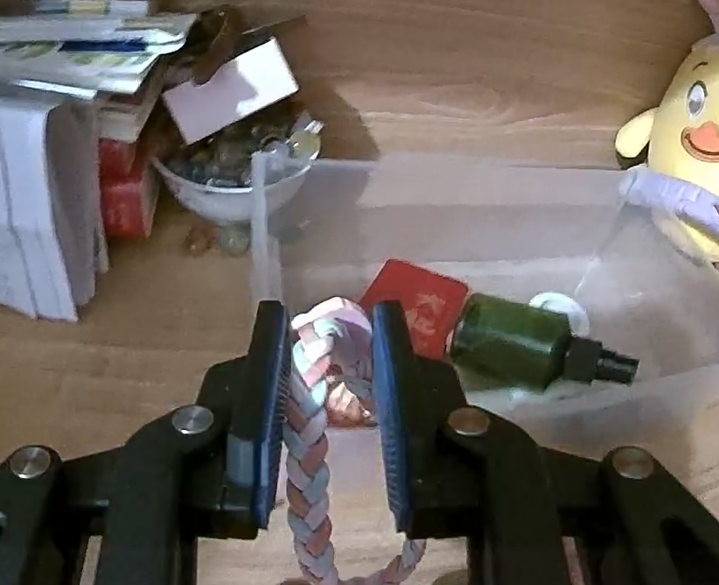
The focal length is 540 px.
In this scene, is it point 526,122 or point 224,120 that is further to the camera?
point 526,122

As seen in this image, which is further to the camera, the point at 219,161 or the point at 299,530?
the point at 219,161

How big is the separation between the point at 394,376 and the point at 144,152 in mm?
249

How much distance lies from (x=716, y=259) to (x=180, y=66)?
403mm

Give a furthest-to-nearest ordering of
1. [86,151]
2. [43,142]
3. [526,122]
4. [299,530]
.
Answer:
[526,122], [86,151], [43,142], [299,530]

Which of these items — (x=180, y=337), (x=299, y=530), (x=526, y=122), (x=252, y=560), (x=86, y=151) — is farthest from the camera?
(x=526, y=122)

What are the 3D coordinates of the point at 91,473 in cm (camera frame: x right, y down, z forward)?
(-4.1, 3.0, 7.4)

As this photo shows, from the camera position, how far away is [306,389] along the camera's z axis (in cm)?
11.5

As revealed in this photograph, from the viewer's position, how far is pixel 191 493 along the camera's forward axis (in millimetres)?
72

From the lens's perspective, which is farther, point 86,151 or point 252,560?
point 86,151

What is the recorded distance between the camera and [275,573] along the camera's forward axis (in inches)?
8.21

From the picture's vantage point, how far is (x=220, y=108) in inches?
11.12

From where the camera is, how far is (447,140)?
0.414 meters

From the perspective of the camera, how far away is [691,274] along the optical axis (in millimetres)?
284

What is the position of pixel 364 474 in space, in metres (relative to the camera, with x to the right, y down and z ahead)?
(0.003, 0.078, 0.222)

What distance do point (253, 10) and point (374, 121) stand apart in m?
0.126

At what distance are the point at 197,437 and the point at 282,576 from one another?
16.5 cm

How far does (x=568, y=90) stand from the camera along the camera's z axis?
39.6 centimetres

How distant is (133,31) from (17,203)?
10.0cm

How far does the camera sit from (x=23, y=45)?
0.675ft

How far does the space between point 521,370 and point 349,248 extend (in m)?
0.128

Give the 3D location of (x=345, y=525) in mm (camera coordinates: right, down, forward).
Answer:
(-5, 107, 229)

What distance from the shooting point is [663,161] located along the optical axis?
36.9cm
